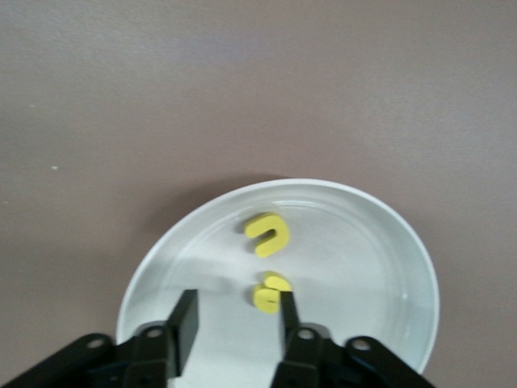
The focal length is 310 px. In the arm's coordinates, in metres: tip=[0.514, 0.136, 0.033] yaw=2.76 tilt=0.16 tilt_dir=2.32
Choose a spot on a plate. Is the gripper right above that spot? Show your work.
Plate: pixel (354, 262)
Where the gripper would land: (234, 280)
Offset right in the image ~ 0.078 m
Offset up in the image ~ 0.007 m
Image right, in the arm's axes = (cos(yaw), sin(yaw)) = (cos(2.76), sin(2.76)) = (-0.928, 0.372)
Image up, in the arm's axes = (-sin(yaw), cos(yaw)) = (-0.372, -0.928)
Move = offset right * image right + offset up * image up = 0.078 * (-0.928, 0.372) + 0.007 * (-0.372, -0.928) = (-0.075, 0.023) m
Goal = tip + move = (0.514, 0.136) + (-0.075, 0.023) = (0.439, 0.159) m
Length of the move = sqrt((-0.075)**2 + 0.023**2) = 0.078 m
Lined up (within 0.02 m)? 0.078 >= 0.02, so no
